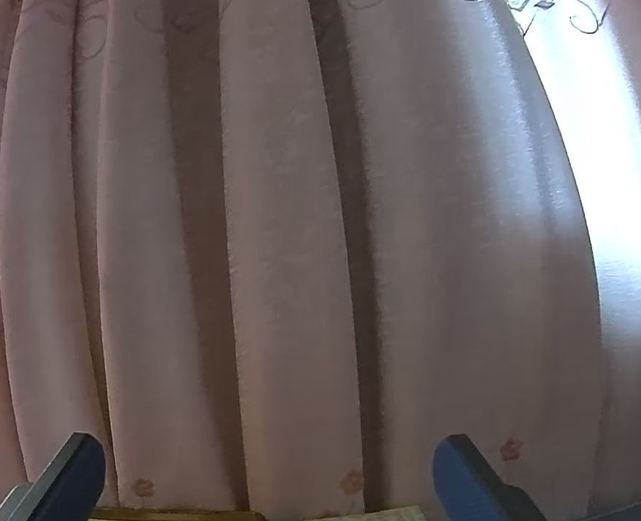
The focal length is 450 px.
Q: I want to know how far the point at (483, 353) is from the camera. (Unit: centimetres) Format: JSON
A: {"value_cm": 32.1}
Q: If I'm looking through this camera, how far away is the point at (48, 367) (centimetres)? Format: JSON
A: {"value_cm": 29.9}
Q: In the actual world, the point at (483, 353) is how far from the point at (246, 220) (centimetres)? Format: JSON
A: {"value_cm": 20.0}
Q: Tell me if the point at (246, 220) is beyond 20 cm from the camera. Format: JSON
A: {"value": true}
